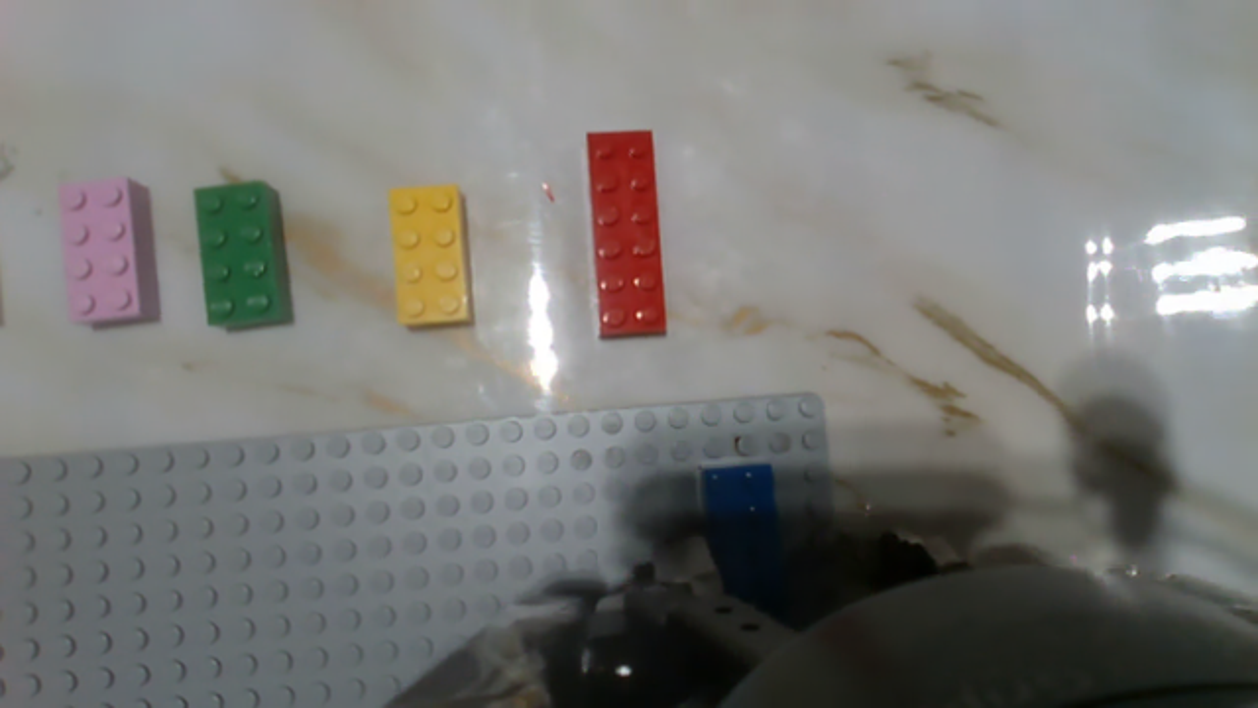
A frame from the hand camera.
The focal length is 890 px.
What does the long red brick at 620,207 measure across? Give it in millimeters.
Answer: 16 mm
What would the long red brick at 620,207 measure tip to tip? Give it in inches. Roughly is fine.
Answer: 2 in
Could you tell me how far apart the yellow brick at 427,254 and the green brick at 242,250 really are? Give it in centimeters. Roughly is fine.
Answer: 4 cm
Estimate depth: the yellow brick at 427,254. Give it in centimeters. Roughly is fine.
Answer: 21 cm
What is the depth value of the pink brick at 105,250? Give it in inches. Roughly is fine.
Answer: 8 in
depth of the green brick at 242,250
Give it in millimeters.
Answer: 206 mm
